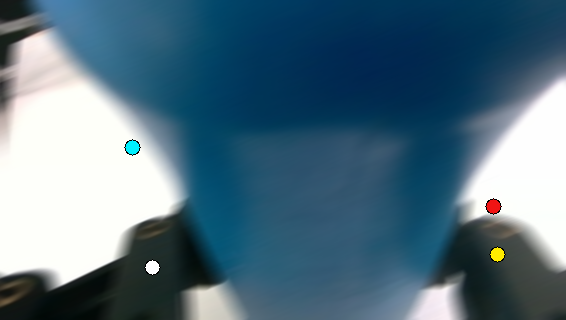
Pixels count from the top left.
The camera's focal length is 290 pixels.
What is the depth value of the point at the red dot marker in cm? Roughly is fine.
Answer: 18 cm.
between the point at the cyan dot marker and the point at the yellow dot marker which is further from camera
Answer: The point at the cyan dot marker.
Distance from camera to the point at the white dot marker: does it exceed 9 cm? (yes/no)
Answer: No.
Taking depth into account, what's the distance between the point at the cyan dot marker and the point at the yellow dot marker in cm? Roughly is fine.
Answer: 25 cm.
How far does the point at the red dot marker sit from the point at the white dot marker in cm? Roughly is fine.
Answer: 19 cm.
